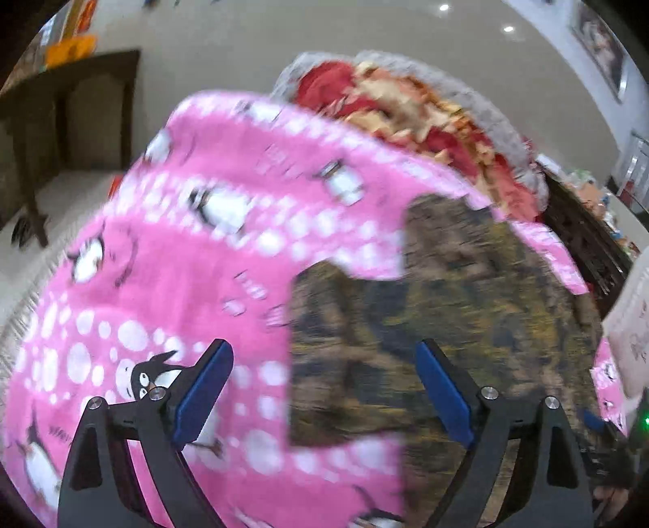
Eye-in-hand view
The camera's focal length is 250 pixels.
From the camera's viewpoint, the closer of the spot at pixel column 284, row 289 and the spot at pixel column 404, row 181 is the spot at pixel column 284, row 289.
Subtracting the depth of the spot at pixel column 373, row 449 from that of the spot at pixel column 294, row 168 gives 97 mm.
The depth of the spot at pixel column 121, row 260 is 117 mm.
The range from the camera to the spot at pixel column 378, row 446 is 115 mm.
